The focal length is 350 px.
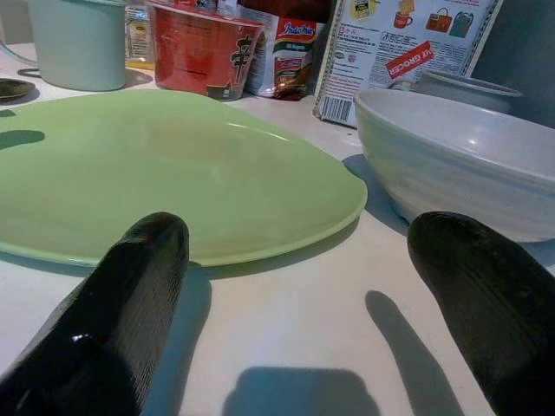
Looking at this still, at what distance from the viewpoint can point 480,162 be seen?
5.42 inches

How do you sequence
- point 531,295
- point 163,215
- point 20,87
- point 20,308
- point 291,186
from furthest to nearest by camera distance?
1. point 20,87
2. point 291,186
3. point 20,308
4. point 163,215
5. point 531,295

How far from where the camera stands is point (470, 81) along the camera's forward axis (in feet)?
1.149

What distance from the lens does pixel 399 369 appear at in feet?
0.416

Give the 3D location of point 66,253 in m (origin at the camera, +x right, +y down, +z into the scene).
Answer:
(-0.076, 0.018, 0.124)

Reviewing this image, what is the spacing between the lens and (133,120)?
10.90 inches

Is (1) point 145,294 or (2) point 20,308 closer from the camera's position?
(1) point 145,294

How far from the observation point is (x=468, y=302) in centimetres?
7.6

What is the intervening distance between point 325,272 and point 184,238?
8.8 centimetres

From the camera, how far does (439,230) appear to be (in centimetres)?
8.9

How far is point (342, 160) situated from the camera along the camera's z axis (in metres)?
0.315

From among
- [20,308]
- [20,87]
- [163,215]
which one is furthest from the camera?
[20,87]

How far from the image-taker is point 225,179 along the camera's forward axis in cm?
22.1

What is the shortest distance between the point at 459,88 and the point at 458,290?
0.264 m

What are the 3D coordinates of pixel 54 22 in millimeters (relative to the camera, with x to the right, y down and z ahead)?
(-201, -162, 309)

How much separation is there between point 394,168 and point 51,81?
0.338m

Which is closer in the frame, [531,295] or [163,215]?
[531,295]

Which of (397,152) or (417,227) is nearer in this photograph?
(417,227)

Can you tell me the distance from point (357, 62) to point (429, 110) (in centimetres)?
11.3

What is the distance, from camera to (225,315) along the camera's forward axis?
13.2cm

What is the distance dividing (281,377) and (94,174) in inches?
6.06

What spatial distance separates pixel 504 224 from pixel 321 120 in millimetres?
289

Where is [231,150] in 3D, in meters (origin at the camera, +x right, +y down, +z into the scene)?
(-0.036, -0.040, 0.265)
